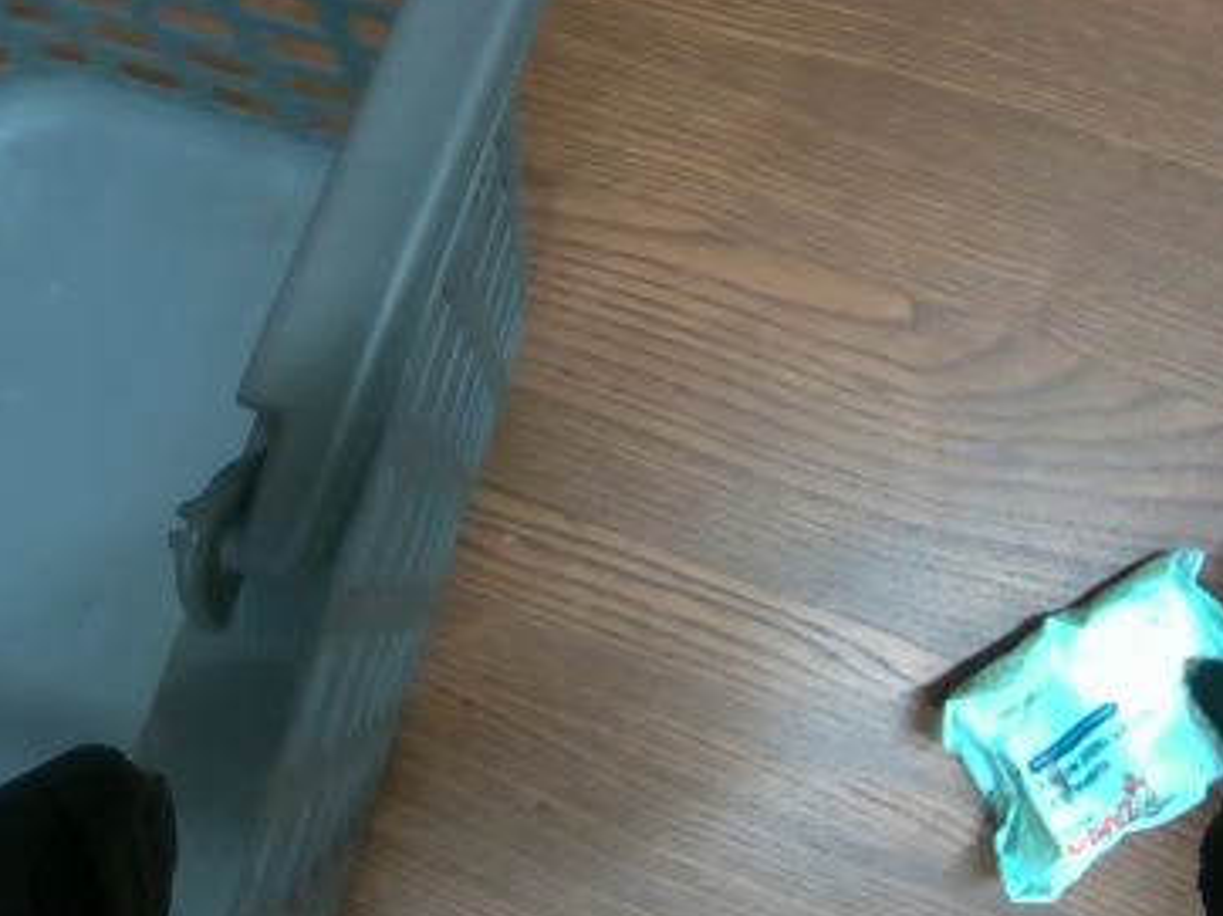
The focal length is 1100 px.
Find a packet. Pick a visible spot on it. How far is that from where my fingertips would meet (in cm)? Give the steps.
Where the fingertips would meet: at (665, 819), depth ≈ 9.5 cm
Packet: at (1082, 735), depth ≈ 36.4 cm
Forward = object depth - fingertip depth = 36.4 - 9.5 = 26.9 cm
Right of the fingertips ≈ 13.6 cm
Down from the fingertips ≈ 6.7 cm
Distance = sqrt(forward^2 + right^2 + down^2) = sqrt(26.9^2 + 13.6^2 + 6.7^2) = 30.9 cm
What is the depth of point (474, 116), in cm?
16.1
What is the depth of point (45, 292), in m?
0.394
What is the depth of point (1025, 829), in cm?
36.1
